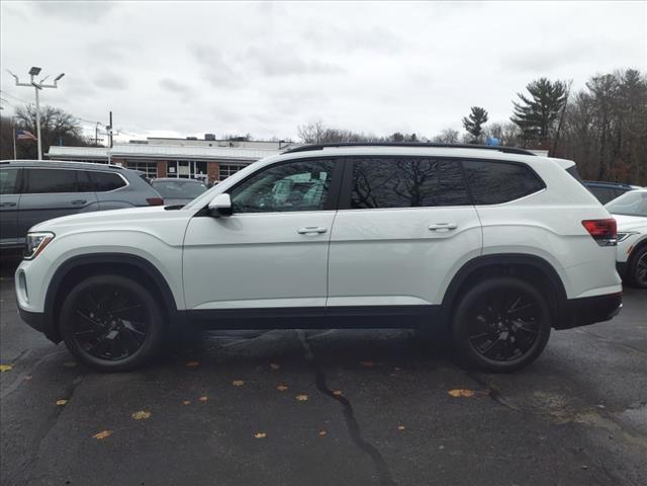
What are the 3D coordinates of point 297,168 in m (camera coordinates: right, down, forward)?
(-0.22, -0.62, 4.24)

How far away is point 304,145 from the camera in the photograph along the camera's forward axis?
14.6 feet

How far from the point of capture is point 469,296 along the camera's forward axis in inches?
163

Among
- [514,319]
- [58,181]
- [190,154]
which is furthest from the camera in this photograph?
[190,154]

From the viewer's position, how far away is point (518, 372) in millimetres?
4309

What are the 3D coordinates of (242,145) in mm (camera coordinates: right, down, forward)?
(-12061, -14458, 74938)

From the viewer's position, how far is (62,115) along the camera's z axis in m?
77.3

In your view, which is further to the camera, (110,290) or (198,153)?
(198,153)

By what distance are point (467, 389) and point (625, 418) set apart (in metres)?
1.07

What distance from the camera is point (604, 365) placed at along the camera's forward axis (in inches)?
181

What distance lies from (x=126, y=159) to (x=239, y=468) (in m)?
46.9

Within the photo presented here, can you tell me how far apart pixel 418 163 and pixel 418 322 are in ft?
4.36

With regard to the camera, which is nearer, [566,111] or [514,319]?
[514,319]

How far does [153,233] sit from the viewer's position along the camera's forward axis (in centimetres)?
406

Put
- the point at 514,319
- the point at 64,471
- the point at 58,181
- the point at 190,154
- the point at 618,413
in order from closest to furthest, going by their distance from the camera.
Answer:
the point at 64,471 < the point at 618,413 < the point at 514,319 < the point at 58,181 < the point at 190,154

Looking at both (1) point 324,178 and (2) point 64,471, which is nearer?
(2) point 64,471

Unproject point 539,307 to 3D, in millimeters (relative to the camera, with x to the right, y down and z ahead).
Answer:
(1772, 527, 4152)

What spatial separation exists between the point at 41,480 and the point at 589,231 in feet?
13.7

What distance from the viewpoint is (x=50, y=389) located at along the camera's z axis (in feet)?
13.0

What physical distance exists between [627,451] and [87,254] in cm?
402

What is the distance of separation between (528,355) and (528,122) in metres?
60.3

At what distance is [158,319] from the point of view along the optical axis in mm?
4133

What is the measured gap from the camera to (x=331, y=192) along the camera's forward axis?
4156 millimetres
